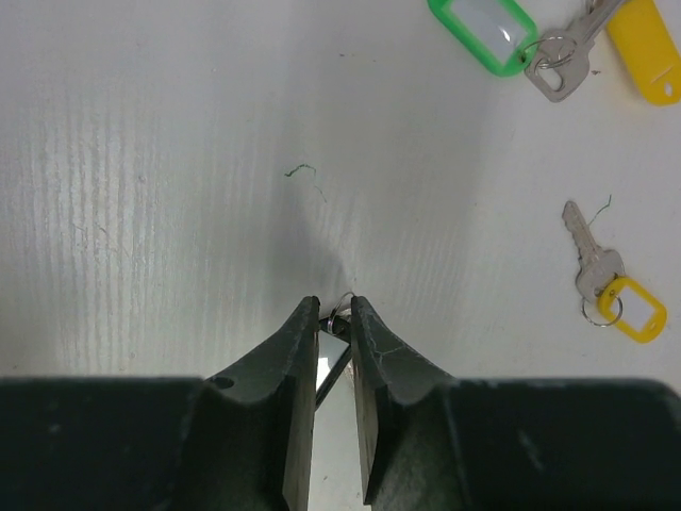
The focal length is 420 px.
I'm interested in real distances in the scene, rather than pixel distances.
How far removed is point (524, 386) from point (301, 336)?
7.3 centimetres

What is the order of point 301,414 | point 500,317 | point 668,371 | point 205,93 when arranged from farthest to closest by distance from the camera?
point 668,371, point 500,317, point 205,93, point 301,414

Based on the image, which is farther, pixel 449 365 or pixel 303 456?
pixel 449 365

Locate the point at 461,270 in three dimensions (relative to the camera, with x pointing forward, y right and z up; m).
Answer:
(0.173, 0.050, -0.006)

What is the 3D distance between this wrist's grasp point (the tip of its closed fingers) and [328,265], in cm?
1.7

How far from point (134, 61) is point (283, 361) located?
0.105m

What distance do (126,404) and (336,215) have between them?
126 millimetres

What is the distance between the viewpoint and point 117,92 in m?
0.128

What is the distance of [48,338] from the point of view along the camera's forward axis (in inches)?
5.59

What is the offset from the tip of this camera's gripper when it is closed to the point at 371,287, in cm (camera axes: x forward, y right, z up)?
(1.6, 1.4, 0.5)

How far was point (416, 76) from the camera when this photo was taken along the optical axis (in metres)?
0.148

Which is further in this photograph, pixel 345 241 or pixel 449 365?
pixel 449 365

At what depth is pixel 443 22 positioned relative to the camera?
144mm

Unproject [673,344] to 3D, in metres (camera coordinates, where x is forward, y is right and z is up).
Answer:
(0.216, 0.175, -0.046)

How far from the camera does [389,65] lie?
0.145 metres

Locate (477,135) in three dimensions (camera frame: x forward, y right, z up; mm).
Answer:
(159, 53, 47)

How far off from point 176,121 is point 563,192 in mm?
154

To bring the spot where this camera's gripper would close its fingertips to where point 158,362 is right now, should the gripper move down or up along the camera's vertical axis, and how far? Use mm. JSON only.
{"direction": "down", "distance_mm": 22}

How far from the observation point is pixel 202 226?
14.4 cm

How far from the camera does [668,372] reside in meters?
0.221

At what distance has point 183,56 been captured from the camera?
129 millimetres

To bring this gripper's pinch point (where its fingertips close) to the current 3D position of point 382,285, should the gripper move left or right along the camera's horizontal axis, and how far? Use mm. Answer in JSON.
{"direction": "right", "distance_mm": 19}

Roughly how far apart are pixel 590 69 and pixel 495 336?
116mm

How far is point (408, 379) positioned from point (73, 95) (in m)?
0.128

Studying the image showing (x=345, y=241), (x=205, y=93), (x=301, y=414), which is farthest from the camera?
(x=345, y=241)

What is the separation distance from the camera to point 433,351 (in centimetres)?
18.1

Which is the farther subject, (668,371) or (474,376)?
(668,371)
